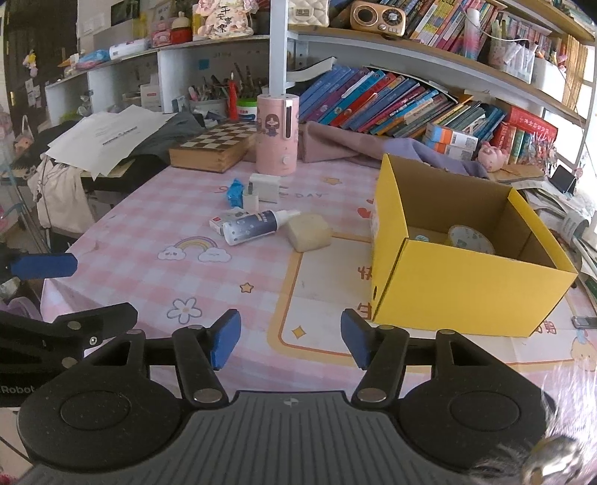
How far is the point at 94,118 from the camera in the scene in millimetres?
682

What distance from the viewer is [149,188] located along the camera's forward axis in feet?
1.700

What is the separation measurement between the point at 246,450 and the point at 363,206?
480mm

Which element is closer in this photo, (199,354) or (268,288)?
(199,354)

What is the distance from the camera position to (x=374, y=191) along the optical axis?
0.539m

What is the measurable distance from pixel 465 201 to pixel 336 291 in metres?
0.270

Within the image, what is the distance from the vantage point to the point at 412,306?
262 mm

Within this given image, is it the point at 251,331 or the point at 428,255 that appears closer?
the point at 428,255

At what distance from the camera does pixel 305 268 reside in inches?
14.16

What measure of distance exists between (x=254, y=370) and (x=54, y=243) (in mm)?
1289

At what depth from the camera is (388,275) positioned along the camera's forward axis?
0.818 ft

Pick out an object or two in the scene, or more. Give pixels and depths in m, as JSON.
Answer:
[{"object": "round patterned tub", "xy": [471, 238], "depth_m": 0.355}, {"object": "smaller white plug", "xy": [250, 199], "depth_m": 0.446}, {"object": "yellow box", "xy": [466, 287], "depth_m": 0.231}]

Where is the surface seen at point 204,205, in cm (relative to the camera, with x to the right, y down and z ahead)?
(-14.8, -7.5, 46.7)

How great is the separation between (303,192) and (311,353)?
0.328 metres

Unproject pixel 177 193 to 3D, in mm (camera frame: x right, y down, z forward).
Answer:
(-217, -108, 503)

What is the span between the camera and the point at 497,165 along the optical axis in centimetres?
58.0

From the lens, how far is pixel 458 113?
612 mm

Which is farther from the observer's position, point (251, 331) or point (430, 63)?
point (430, 63)
